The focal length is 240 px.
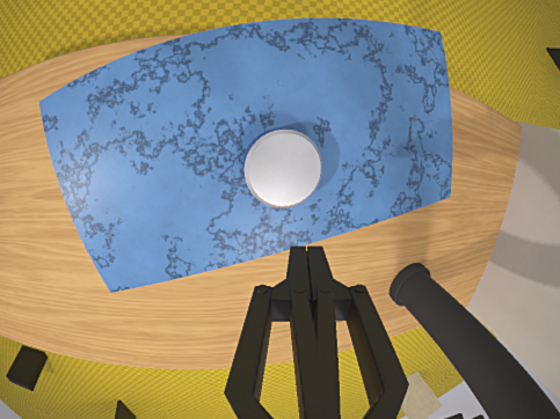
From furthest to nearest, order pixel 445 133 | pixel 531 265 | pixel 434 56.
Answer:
pixel 531 265, pixel 445 133, pixel 434 56

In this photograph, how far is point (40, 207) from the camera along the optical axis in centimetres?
22.4

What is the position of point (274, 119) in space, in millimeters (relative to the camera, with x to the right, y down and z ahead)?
(-7, -101, 261)

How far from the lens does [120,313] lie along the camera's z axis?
0.305 meters

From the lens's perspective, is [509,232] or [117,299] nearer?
[117,299]

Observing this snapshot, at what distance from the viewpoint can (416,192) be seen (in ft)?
1.115

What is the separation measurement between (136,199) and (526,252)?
0.789 meters

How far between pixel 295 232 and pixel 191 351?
285 mm

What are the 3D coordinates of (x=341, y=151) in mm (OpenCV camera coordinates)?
(76, -73, 291)

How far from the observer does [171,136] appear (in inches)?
9.54

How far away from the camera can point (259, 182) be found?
0.247 m

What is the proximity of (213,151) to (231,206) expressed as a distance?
69 mm

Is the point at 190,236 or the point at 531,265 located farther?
the point at 531,265

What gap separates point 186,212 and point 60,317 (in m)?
0.345

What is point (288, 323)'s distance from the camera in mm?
377

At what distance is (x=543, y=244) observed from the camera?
32.2 cm

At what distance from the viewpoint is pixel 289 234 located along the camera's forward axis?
1.035 ft
